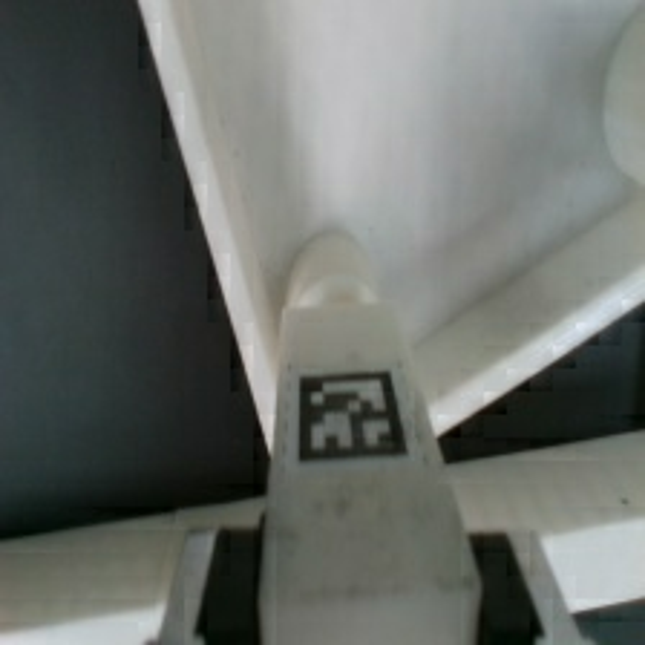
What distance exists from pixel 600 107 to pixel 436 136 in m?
0.056

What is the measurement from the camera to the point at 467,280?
16.5cm

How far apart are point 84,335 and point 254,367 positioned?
0.065 m

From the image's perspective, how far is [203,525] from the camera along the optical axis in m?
0.172

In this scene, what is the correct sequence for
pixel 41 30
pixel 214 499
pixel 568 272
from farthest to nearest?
1. pixel 214 499
2. pixel 568 272
3. pixel 41 30

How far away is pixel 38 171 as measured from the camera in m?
0.146

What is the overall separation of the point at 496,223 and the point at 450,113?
2.9 centimetres

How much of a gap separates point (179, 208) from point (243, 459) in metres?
0.058

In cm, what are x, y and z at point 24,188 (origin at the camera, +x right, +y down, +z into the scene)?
(-9.7, -2.3, 14.7)

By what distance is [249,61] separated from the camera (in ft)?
0.469

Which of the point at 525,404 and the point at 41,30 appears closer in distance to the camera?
the point at 41,30

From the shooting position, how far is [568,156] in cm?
15.7

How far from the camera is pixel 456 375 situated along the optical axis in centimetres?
14.9

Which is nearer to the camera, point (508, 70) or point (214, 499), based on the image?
point (508, 70)

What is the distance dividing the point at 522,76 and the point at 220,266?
4.08 inches

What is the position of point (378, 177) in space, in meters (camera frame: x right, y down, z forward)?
(0.017, -0.027, 0.154)

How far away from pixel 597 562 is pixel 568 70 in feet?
0.317

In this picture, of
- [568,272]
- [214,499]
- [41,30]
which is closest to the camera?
[41,30]

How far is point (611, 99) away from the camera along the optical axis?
0.154 metres

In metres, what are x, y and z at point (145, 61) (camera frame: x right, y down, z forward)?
(-0.057, -0.045, 0.142)

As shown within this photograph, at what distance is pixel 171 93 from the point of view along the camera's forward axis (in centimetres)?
12.0

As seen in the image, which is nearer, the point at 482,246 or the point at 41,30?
the point at 41,30

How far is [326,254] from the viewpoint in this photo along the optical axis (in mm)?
148
